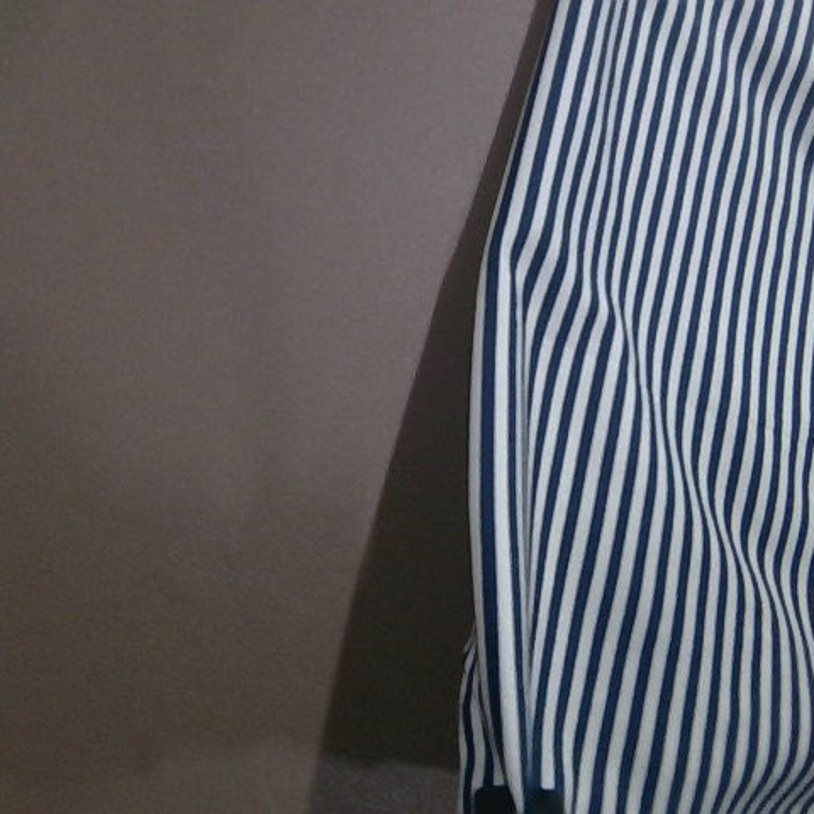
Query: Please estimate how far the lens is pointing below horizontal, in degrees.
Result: 72 degrees
